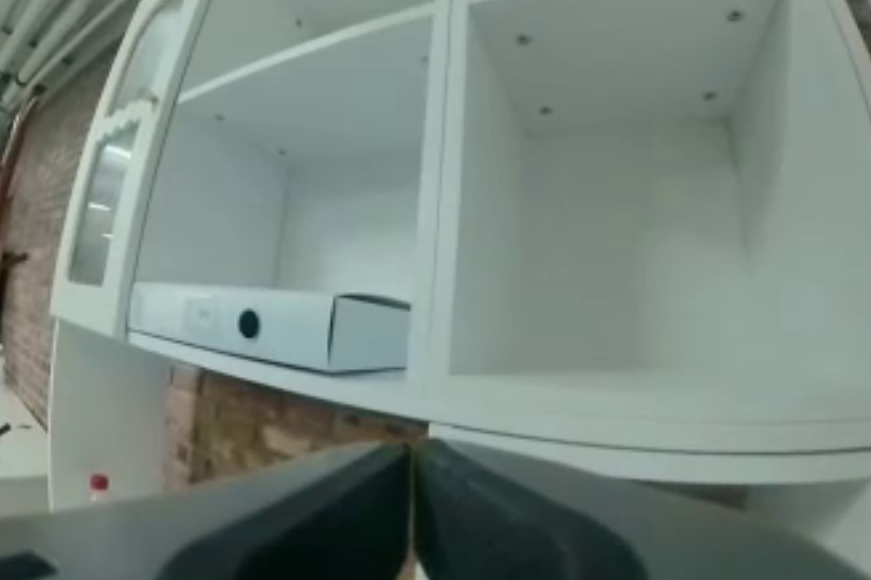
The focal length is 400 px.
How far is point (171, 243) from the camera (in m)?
0.491
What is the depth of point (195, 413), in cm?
78.7
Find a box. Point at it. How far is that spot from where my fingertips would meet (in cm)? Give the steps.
Where the fingertips would meet: pixel (381, 433), depth ≈ 10.7 cm
Box: pixel (273, 323), depth ≈ 31.4 cm
Forward = object depth - fingertip depth = 31.4 - 10.7 = 20.7 cm
Right of the fingertips ≈ -10.1 cm
Down from the fingertips ≈ 1.1 cm
Total distance = √(forward² + right² + down²) = √(20.7² + (-10.1)² + 1.1²) = 23.1 cm
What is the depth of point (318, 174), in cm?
66.0
